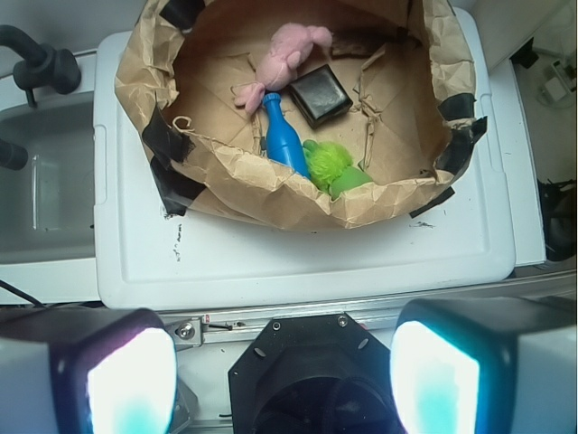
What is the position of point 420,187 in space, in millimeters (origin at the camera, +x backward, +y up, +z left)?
(-199, 23, -99)

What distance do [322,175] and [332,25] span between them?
0.541 feet

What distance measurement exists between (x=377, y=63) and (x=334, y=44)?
49mm

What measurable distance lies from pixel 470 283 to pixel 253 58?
0.332 m

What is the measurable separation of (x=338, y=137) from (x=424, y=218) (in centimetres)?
12.4

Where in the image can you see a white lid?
(298,249)

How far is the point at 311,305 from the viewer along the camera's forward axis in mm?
306

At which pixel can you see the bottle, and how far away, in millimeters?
(284,137), 276 millimeters

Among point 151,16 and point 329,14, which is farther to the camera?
point 329,14

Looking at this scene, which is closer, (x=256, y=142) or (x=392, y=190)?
(x=392, y=190)

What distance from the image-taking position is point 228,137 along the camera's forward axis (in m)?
0.302

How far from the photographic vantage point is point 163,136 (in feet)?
0.650

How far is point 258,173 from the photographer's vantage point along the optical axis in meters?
0.192

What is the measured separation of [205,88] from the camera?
30.6cm

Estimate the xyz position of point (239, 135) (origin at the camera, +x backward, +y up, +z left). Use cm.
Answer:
(-30.3, 8.8, 3.5)

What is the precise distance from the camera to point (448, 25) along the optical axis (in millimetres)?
197

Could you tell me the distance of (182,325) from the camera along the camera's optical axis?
12.02 inches

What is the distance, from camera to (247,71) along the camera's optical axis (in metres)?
0.308
